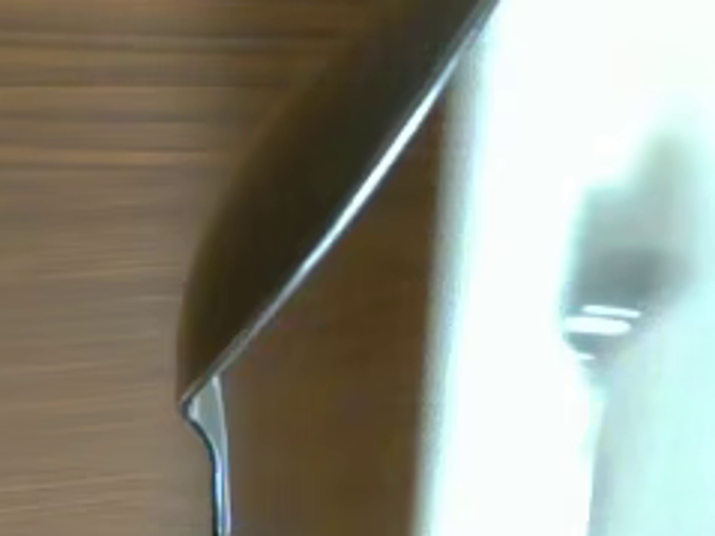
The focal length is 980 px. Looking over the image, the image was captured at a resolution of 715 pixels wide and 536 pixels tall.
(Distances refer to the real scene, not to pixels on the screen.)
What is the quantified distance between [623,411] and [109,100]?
152mm

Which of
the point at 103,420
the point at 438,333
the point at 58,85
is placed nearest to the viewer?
the point at 58,85

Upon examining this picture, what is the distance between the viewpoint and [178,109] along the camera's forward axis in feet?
0.649

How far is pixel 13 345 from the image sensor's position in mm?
203

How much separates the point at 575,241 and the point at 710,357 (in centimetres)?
5.3

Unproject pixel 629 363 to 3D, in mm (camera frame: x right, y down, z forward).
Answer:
(67, 24, 254)

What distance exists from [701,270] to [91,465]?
15.5 cm

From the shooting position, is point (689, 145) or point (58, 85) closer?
point (58, 85)

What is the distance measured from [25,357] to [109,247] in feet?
0.101

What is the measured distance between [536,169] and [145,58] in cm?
9.2

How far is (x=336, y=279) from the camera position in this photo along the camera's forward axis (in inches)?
8.76

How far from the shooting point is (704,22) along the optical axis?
0.225 metres

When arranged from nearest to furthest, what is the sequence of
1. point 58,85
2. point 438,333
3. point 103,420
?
point 58,85 < point 103,420 < point 438,333

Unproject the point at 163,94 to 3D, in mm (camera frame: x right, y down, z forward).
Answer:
(-40, -36, 196)

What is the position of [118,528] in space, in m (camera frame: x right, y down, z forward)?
(-0.057, 0.062, 0.226)

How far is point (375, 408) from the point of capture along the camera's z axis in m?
0.238

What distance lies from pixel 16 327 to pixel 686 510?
17.8 centimetres

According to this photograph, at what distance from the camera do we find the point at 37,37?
18.4 cm

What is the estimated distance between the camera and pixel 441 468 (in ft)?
0.819

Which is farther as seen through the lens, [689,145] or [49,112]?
[689,145]

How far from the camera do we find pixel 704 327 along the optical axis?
257 millimetres

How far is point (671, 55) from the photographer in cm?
22.6

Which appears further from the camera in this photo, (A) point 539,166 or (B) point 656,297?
(B) point 656,297
